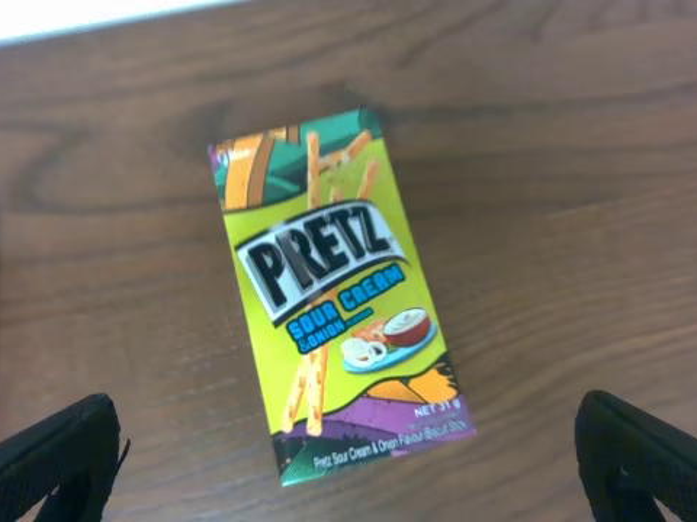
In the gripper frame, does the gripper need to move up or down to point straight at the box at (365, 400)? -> down
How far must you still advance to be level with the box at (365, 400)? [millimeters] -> 73
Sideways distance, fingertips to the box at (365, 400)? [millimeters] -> right: 10
